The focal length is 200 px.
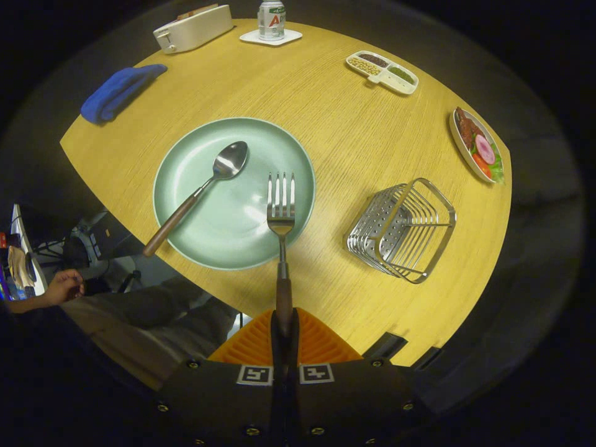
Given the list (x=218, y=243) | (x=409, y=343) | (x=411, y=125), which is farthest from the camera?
(x=411, y=125)

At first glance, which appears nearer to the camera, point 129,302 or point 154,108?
point 154,108

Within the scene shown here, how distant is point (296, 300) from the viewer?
0.812 feet

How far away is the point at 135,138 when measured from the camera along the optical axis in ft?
0.789

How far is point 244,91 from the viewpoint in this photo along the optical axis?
265 mm

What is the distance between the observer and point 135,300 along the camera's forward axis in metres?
0.308

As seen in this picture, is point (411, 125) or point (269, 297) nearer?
point (269, 297)

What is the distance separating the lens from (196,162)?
23.9cm

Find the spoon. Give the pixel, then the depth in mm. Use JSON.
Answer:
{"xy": [201, 189], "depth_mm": 226}

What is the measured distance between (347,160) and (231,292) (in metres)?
0.258

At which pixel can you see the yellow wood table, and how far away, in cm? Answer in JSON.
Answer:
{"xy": [331, 130], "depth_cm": 27.2}

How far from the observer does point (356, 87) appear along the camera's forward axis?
28.4cm

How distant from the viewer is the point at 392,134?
0.284 meters

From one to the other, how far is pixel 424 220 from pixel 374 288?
0.463ft

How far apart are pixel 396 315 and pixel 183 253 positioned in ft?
1.042

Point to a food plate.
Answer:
[477, 149]

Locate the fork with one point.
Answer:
[281, 214]

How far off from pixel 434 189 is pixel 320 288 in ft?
0.640

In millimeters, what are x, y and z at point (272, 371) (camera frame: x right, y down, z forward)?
(-9, 68, 60)

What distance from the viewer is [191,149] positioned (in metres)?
0.233

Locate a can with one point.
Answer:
(271, 18)

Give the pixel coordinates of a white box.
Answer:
(193,28)

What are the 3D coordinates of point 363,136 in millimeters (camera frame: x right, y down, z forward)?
(102, -155, 277)
